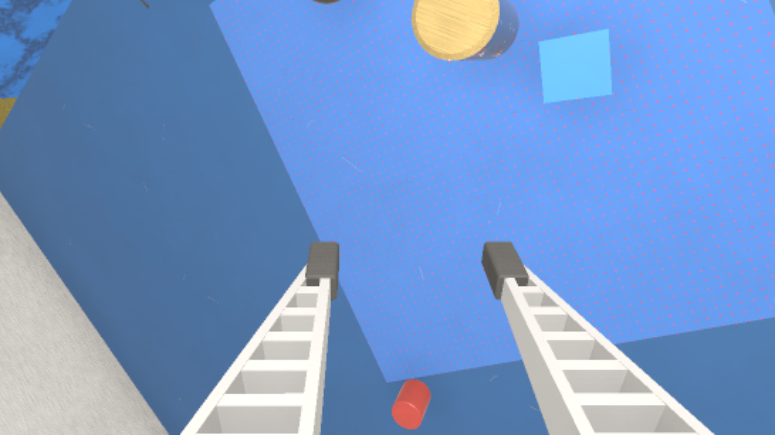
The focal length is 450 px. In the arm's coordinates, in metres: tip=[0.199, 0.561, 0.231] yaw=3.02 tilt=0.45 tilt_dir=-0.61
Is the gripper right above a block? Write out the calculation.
Block: at (575, 67)
Spot straight below the gripper: (518, 115)
Gap right in the picture ≈ 0.039 m
Gap up in the picture ≈ 0.042 m
Picture right, in the arm's axes = (cos(yaw), sin(yaw)) = (cos(3.02), sin(3.02)) = (-0.993, 0.121)
Picture up, in the arm's axes = (-sin(yaw), cos(yaw)) = (-0.121, -0.993)
Move = gap right · picture right + gap up · picture up = 0.039 · (-0.993, 0.121) + 0.042 · (-0.121, -0.993) = (-0.044, -0.037) m
New position = tip + move = (0.199, 0.561) + (-0.044, -0.037) = (0.155, 0.524) m
Distance to move = √((-0.044)² + (-0.037)²) = 0.057 m
Lined up (within 0.02 m)? 0.057 ≥ 0.02, so no
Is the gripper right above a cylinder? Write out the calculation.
Cylinder: at (410, 404)
Spot straight below the gripper: (518, 115)
Gap right in the picture ≈ -0.077 m
Gap up in the picture ≈ -0.298 m
Picture right, in the arm's axes = (cos(yaw), sin(yaw)) = (cos(3.02), sin(3.02)) = (-0.993, 0.121)
Picture up, in the arm's axes = (-sin(yaw), cos(yaw)) = (-0.121, -0.993)
Move = gap right · picture right + gap up · picture up = -0.077 · (-0.993, 0.121) + (-0.298) · (-0.121, -0.993) = (0.113, 0.287) m
New position = tip + move = (0.199, 0.561) + (0.113, 0.287) = (0.312, 0.848) m
Distance to move = √(0.113² + 0.287²) = 0.308 m
Lined up (within 0.02 m)? 0.308 ≥ 0.02, so no
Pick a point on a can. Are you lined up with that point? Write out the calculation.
Can: at (463, 17)
Spot straight below the gripper: (518, 115)
Gap right in the picture ≈ -0.026 m
Gap up in the picture ≈ 0.071 m
Picture right, in the arm's axes = (cos(yaw), sin(yaw)) = (cos(3.02), sin(3.02)) = (-0.993, 0.121)
Picture up, in the arm's axes = (-sin(yaw), cos(yaw)) = (-0.121, -0.993)
Move = gap right · picture right + gap up · picture up = -0.026 · (-0.993, 0.121) + 0.071 · (-0.121, -0.993) = (0.017, -0.074) m
New position = tip + move = (0.199, 0.561) + (0.017, -0.074) = (0.216, 0.487) m
Distance to move = √(0.017² + (-0.074)²) = 0.076 m
Lined up (within 0.02 m)? 0.076 ≥ 0.02, so no
